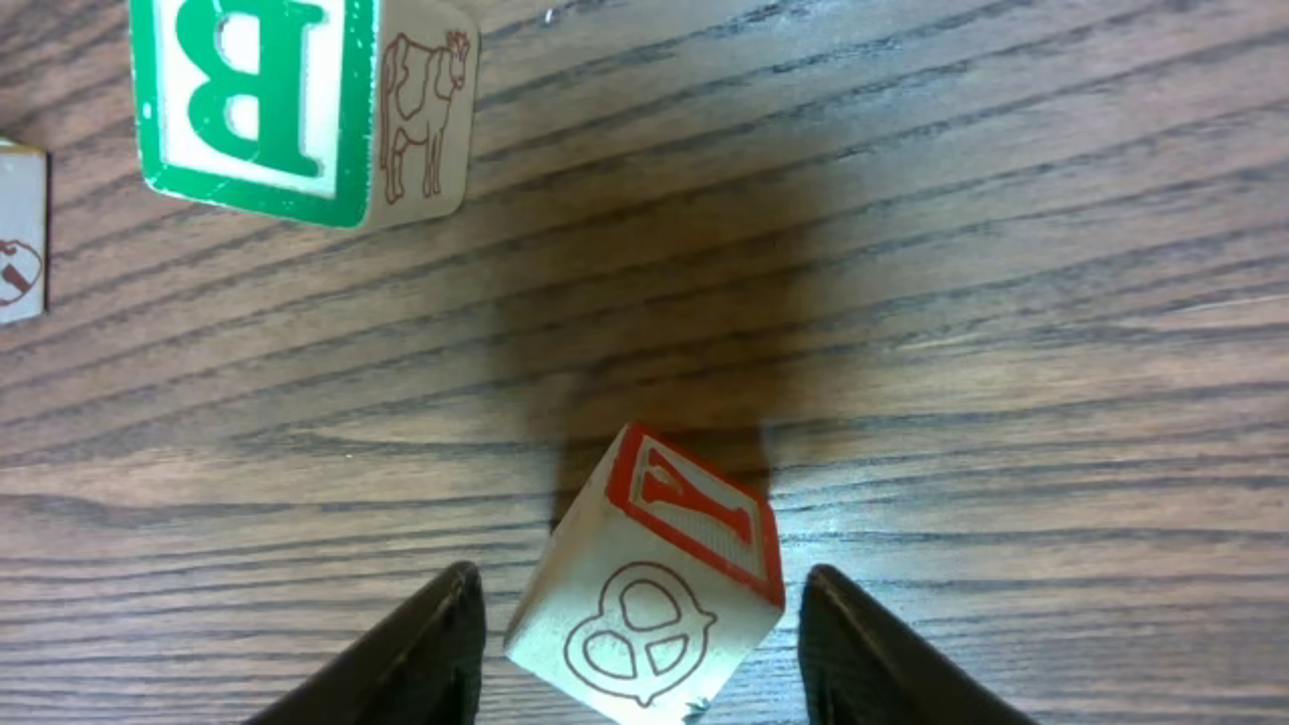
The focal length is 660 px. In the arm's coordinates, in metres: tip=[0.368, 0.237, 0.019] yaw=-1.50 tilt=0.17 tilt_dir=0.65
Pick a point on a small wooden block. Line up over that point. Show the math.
Small wooden block: at (29, 162)
Spot straight below the gripper: (637, 600)
Error right in the picture: about -0.106 m
Error up in the picture: about 0.061 m
Picture right, in the arm's axes = (cos(yaw), sin(yaw)) = (cos(-1.50), sin(-1.50)) = (0.071, -0.997)
Picture up, in the arm's axes = (-sin(yaw), cos(yaw)) = (0.997, 0.071)
Move = error right * picture right + error up * picture up = -0.106 * (0.071, -0.997) + 0.061 * (0.997, 0.071) = (0.053, 0.110) m
Goal = tip + move = (0.368, 0.237) + (0.053, 0.110) = (0.421, 0.347) m
Length of the move = sqrt(0.053^2 + 0.110^2) = 0.122 m
Lined up before the move (within 0.02 m)? 0.122 >= 0.02, so no
